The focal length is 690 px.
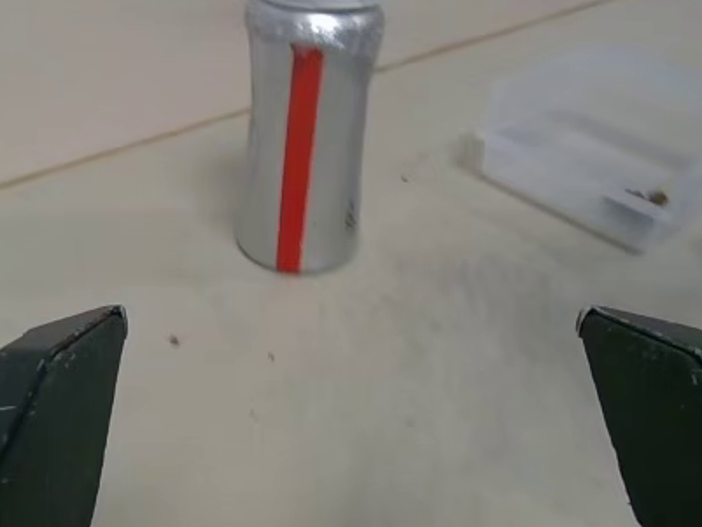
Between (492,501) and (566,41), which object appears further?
(566,41)

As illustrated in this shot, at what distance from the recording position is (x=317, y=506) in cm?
18.8

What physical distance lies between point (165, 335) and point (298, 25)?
11.2 centimetres

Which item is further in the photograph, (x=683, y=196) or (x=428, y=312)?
(x=683, y=196)

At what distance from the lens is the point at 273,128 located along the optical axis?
238mm

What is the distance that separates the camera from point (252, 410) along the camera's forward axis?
0.213m

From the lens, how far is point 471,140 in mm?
374

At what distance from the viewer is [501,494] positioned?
0.199 m

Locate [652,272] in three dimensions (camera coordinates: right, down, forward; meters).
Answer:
(0.124, 0.004, 0.296)

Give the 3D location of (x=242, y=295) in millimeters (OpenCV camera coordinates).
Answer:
(-41, 12, 259)

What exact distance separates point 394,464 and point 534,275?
11.6 cm

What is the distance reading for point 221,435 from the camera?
0.204 m

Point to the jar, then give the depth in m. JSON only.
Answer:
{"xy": [310, 112], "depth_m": 0.232}

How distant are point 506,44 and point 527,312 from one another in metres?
0.292

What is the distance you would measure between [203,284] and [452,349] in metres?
0.096

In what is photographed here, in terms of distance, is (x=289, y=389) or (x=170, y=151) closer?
(x=289, y=389)

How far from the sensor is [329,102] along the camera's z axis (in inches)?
9.16

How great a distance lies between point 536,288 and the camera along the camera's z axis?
280mm
